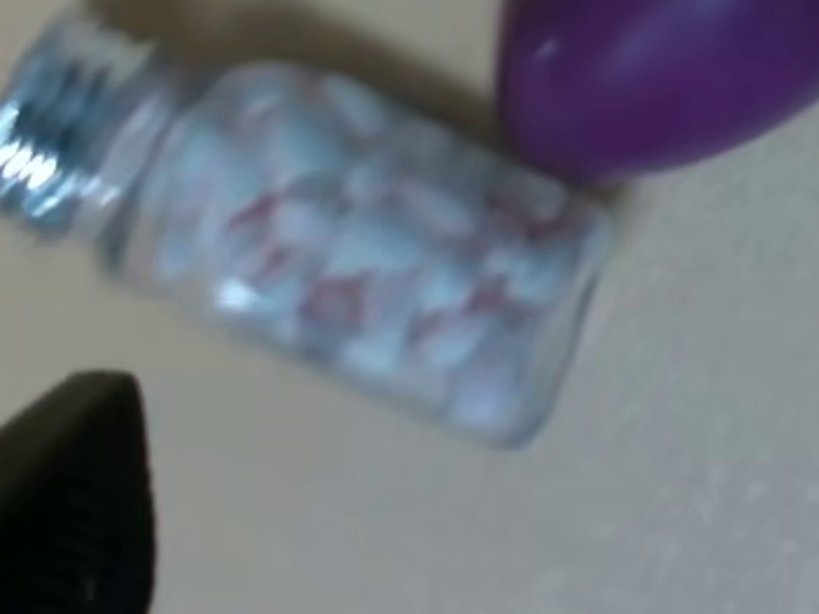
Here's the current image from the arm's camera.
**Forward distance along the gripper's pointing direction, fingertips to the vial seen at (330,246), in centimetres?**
6.7 cm from the fingertips.

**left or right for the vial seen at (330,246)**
Left.

